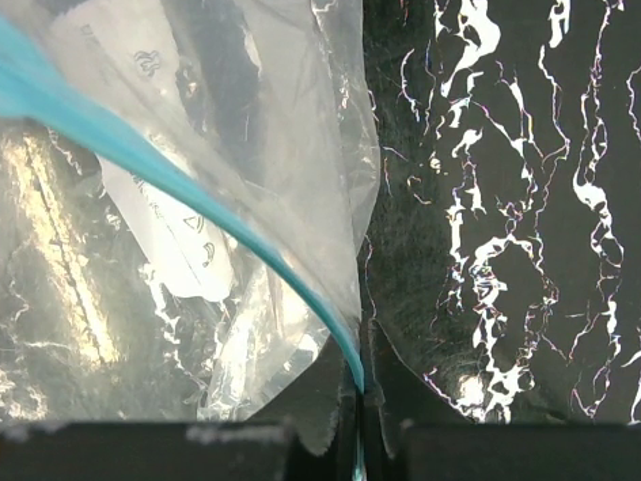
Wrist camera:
Please report the distance between the lens and the point at (370, 76). Report lengths in cm. Roughly is fine. -> In camera coordinates, the point at (370, 76) has a depth of 30 cm.
What is the distance between the camera and the point at (332, 49)? Report lengths in cm. Roughly is fine. -> From the look of it, the point at (332, 49) is 30 cm from the camera.
The point at (370, 76) and the point at (542, 281): distance? Report lengths in cm. Roughly is fine. -> Straight-line distance, the point at (370, 76) to the point at (542, 281): 19 cm.
The point at (114, 375) from the point at (383, 79), distance? Report lengths in cm. Roughly is fine. -> The 3D distance between the point at (114, 375) and the point at (383, 79) comes to 24 cm.
In this picture, how far from the camera is the point at (383, 79)? Report lengths in cm. Roughly is fine. -> The point at (383, 79) has a depth from the camera of 30 cm.
